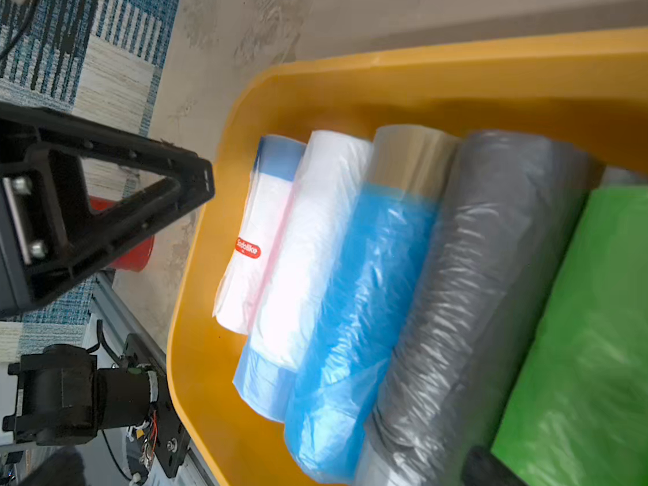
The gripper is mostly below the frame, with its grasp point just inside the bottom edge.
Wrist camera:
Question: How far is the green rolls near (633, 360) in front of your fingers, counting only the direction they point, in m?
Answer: 0.018 m

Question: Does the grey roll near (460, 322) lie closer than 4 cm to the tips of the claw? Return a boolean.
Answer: false

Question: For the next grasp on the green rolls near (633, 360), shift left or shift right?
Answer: right

